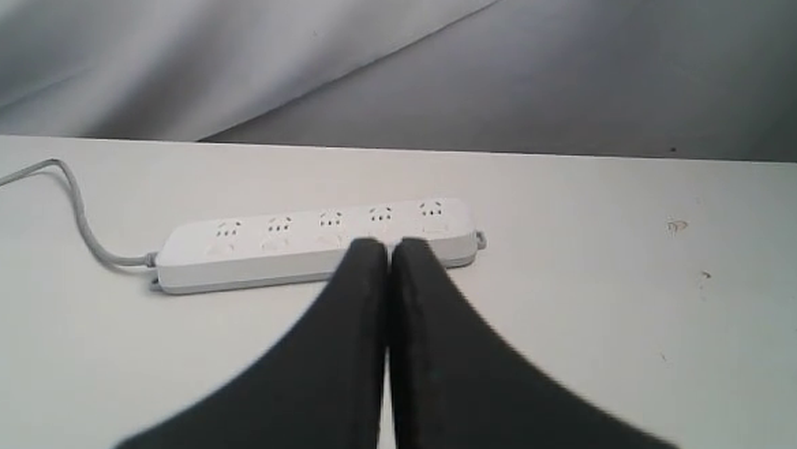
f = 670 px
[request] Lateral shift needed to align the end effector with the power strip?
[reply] Left: 5.2 cm.
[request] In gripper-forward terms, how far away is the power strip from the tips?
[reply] 36.2 cm.
